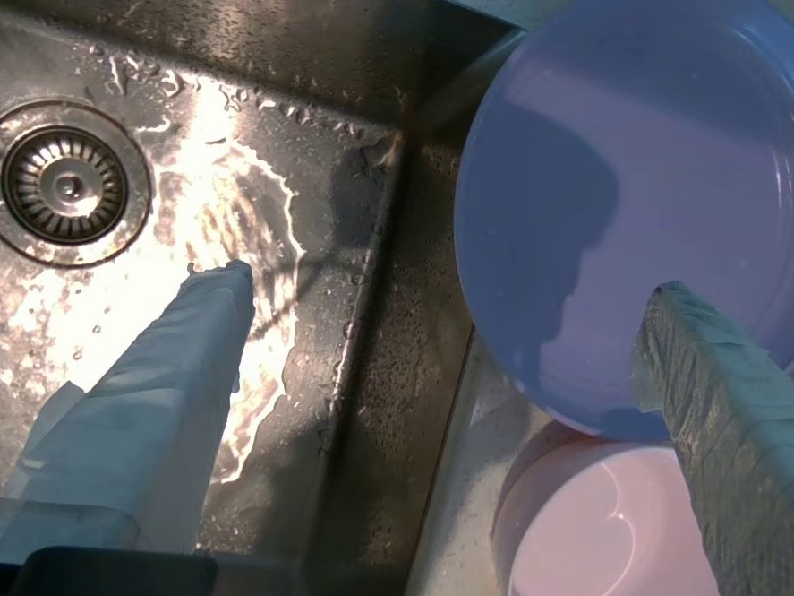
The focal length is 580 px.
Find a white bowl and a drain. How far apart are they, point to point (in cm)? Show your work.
White bowl: at (600, 557), depth ≈ 30.1 cm
Drain: at (63, 185), depth ≈ 43.3 cm
Offset in the image plane ≈ 42.4 cm
Depth offset = 43.3 - 30.1 = 13.2 cm
Total distance = sqrt(offset in the image plane^2 + depth offset^2) = sqrt(42.4^2 + 13.2^2) = 44.4 cm
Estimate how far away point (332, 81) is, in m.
0.410
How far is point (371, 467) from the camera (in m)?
0.408
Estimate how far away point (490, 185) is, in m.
0.244
